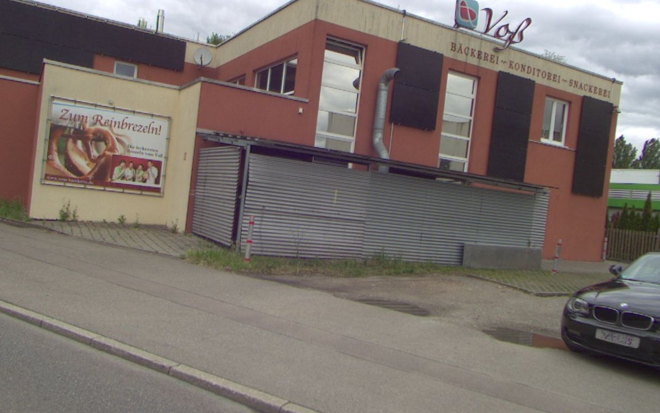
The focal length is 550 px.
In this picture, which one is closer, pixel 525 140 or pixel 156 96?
pixel 156 96

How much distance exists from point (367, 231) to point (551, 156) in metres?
10.5

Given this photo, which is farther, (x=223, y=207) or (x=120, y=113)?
(x=120, y=113)

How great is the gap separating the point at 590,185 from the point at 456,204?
969 centimetres

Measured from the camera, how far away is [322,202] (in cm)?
1201

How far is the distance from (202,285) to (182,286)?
0.35 metres

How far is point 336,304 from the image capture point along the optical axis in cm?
809

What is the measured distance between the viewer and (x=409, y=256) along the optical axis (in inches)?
526

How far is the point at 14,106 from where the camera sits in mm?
16729

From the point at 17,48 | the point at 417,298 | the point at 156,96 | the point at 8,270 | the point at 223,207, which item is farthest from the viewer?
the point at 17,48

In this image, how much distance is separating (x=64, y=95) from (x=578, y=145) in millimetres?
17545

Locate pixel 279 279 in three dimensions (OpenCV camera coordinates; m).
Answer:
(-0.93, 1.27, 9.83)

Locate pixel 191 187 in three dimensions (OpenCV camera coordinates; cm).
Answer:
(-349, -47, 1351)

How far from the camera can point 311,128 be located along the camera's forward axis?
15.1 m

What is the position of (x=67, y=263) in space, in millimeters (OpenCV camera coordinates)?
(-4287, 903, 8615)

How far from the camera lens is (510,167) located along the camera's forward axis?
19051 mm

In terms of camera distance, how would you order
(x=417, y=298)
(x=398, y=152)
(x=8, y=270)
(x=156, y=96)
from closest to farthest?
1. (x=8, y=270)
2. (x=417, y=298)
3. (x=156, y=96)
4. (x=398, y=152)

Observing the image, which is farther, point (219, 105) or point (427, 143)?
point (427, 143)

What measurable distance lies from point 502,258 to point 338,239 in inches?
201

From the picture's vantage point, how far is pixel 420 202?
13.4m

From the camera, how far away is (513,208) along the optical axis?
14981mm

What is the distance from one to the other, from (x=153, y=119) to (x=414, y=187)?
7.35m

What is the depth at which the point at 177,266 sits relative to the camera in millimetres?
9745
